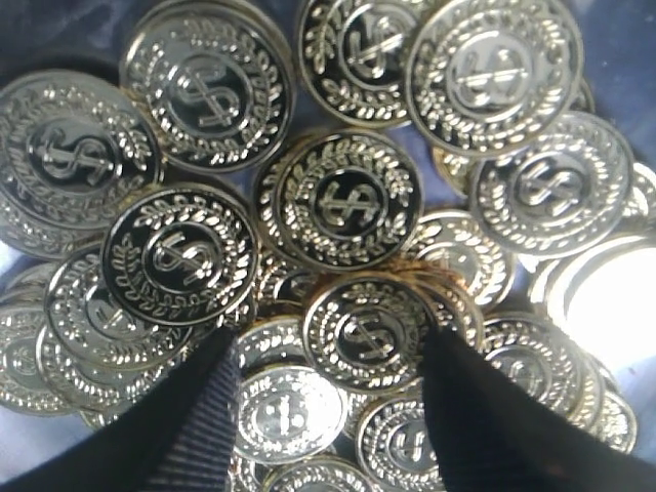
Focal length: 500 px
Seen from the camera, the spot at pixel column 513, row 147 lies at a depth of 10.8 cm.
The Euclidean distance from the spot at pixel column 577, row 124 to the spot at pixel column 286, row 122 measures 6.2 cm.
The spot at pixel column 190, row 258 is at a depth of 11.6 cm.
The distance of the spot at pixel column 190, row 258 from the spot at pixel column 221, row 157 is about 2.5 cm.
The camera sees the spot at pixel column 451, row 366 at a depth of 9.7 cm.
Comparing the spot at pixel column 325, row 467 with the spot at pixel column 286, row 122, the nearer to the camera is the spot at pixel column 286, row 122.
